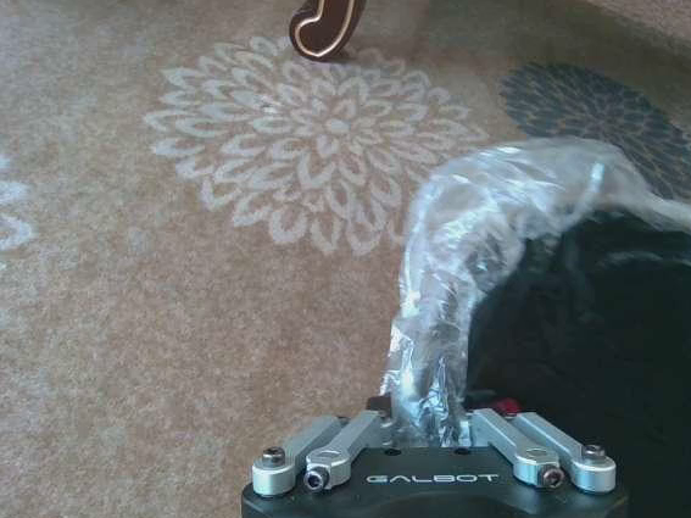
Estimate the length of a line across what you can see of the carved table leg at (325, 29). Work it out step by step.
Physical size ≈ 9.6 cm
Edge pixels: (289, 29), (354, 29)
Apparent size = 354 − 289 = 65 px
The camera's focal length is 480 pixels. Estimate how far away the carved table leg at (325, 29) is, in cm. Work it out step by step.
Distance = focal length × physical size / apparent size = 480 × 9.6 / 65 = 70.9 cm
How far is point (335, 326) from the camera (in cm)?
47.2
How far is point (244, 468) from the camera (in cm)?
37.8
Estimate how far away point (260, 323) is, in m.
0.453
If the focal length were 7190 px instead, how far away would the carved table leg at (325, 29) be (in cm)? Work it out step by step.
Distance = focal length × physical size / apparent size = 7190 × 9.6 / 65 = 1061.9 cm
